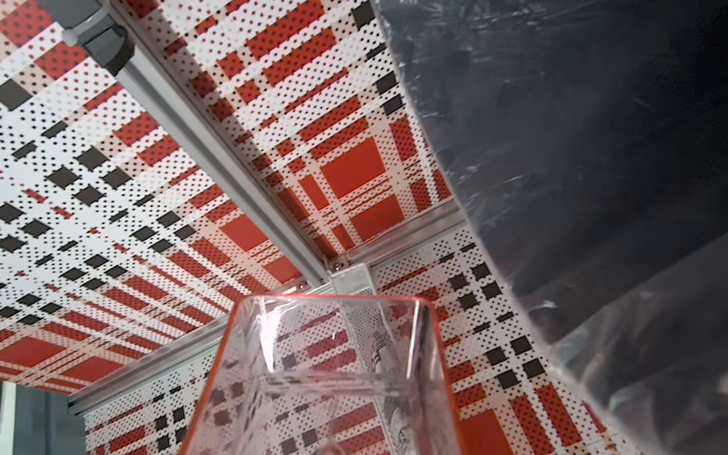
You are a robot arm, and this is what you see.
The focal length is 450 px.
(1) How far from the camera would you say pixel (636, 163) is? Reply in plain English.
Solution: The estimated depth of pixel (636, 163) from the camera is 199 mm.
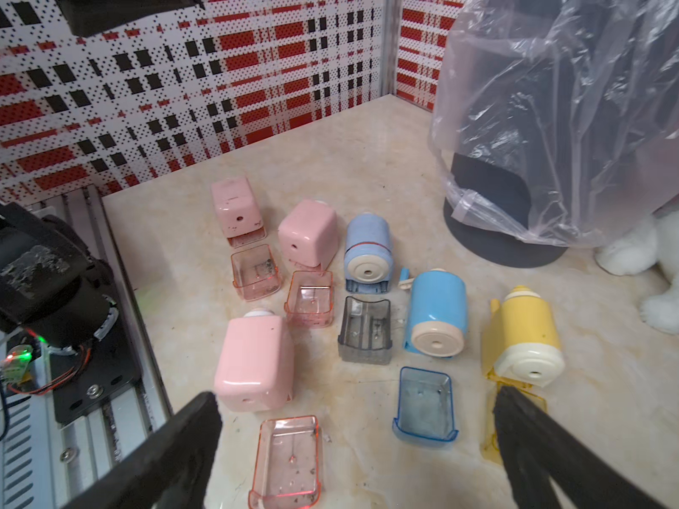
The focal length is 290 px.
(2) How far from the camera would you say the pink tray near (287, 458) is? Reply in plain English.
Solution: The estimated depth of the pink tray near (287, 458) from the camera is 270 mm.
